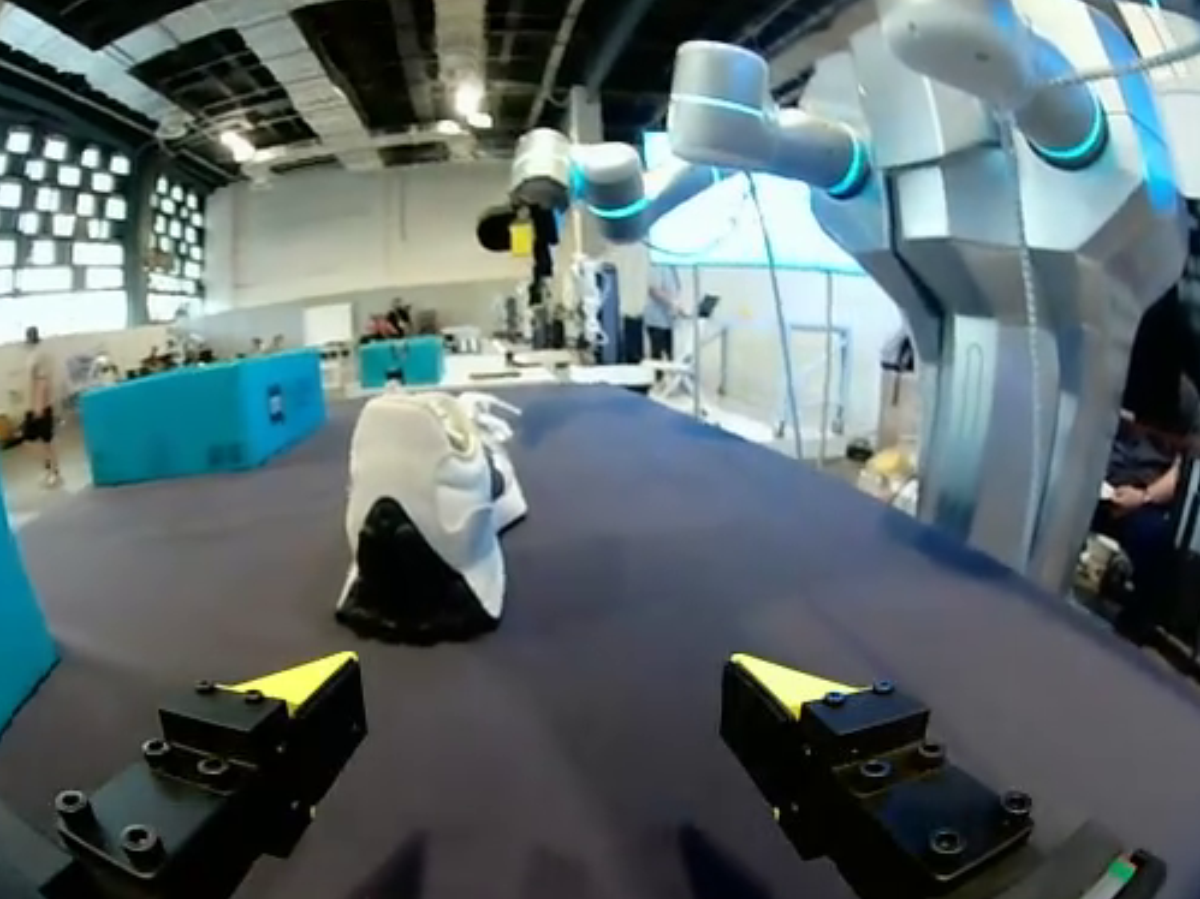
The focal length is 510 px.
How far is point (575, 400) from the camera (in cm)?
98.5
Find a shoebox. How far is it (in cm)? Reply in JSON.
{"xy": [414, 361], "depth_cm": 172.7}
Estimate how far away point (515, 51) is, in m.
4.41
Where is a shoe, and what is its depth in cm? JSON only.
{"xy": [424, 573], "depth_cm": 23.5}
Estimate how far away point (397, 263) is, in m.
6.52
